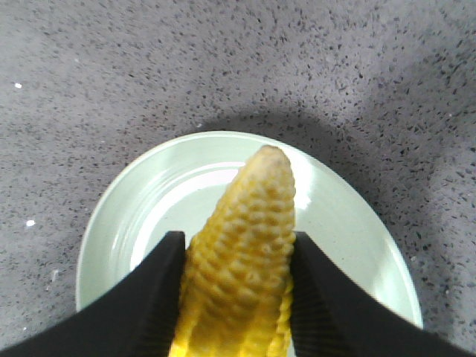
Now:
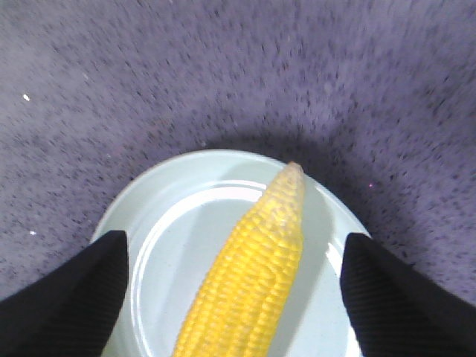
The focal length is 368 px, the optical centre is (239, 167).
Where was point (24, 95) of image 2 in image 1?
[16, 84]
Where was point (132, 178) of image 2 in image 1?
[126, 164]
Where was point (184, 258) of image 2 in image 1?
hidden
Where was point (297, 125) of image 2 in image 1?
[298, 101]
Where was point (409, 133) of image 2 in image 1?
[419, 104]
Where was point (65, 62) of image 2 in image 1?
[56, 46]
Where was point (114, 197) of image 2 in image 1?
[109, 185]
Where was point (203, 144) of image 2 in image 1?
[199, 126]
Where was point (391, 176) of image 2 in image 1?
[402, 151]
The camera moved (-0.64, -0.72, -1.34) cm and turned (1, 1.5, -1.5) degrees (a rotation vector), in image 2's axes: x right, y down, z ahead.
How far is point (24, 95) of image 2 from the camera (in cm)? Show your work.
Same point in image 1: (16, 84)
Lens distortion: small
With the camera's turn undone = (16, 84) rotated by (-1, -1.5, 1.5) degrees = (6, 83)
Shift in x = 6 - 24 = -18 px
Pixels from centre = 6 - 239 = -233 px
Depth = (focal length * move right - pixels from centre * move ahead) / shift = (368 * (-0.64) - (-233) * (-1.34)) / (-18) = (-235.52 - 312.22) / (-18) = -547.74 / (-18) = 30.4 cm
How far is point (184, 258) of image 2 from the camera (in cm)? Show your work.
Same point in image 1: hidden, so can't triangulate
Estimated depth: about 23.7 cm
